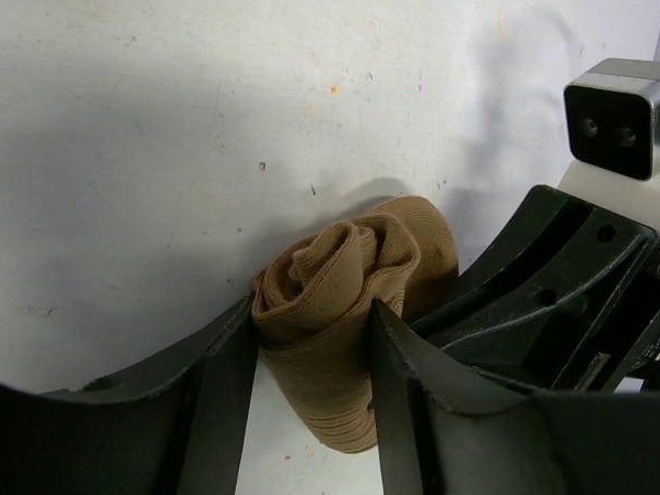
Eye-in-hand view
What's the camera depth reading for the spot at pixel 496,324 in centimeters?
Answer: It's about 16.7 cm away.
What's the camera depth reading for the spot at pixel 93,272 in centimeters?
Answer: It's about 11.4 cm away.
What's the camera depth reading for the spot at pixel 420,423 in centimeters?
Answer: It's about 6.2 cm away.
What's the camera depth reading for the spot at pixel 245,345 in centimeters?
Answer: It's about 12.1 cm away.
